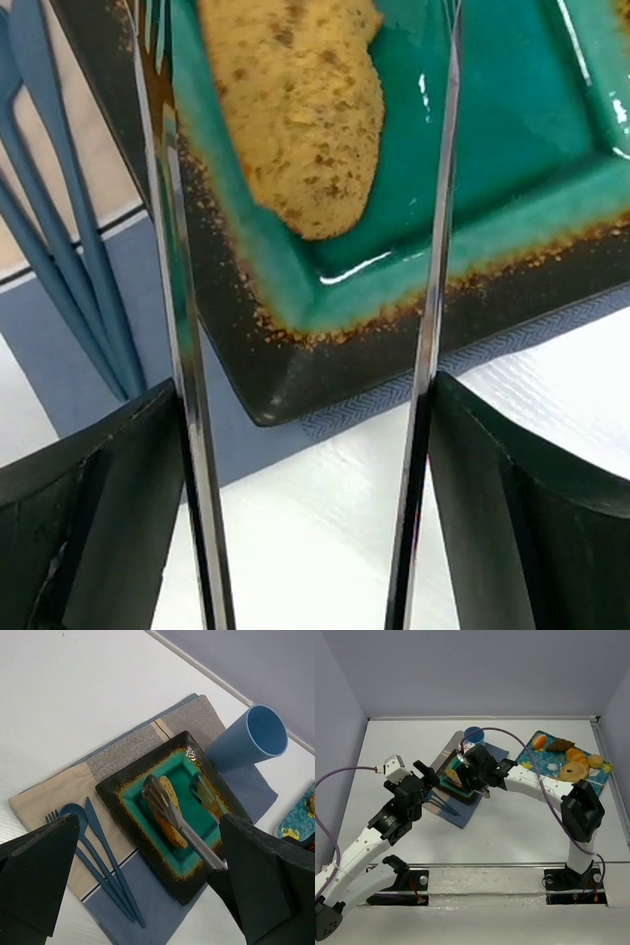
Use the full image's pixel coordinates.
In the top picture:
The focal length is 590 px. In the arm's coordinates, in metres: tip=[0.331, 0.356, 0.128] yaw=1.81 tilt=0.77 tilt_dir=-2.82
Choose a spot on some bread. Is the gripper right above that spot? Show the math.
Bread: pixel (289, 83)
Where the gripper would land: (331, 339)
Error right in the image ≈ -0.010 m
Error up in the image ≈ 0.086 m
Image right, in the arm's axes = (cos(yaw), sin(yaw)) = (cos(1.81), sin(1.81)) = (-0.237, 0.972)
Image up, in the arm's axes = (-sin(yaw), cos(yaw)) = (-0.972, -0.237)
Move = error right × image right + error up × image up = -0.010 × (-0.237, 0.972) + 0.086 × (-0.972, -0.237) = (-0.081, -0.030) m
New position = tip + move = (0.331, 0.356) + (-0.081, -0.030) = (0.250, 0.326) m
Distance to move = √((-0.081)² + (-0.030)²) = 0.086 m
Lined up (within 0.02 m)? 0.086 ≥ 0.02, so no
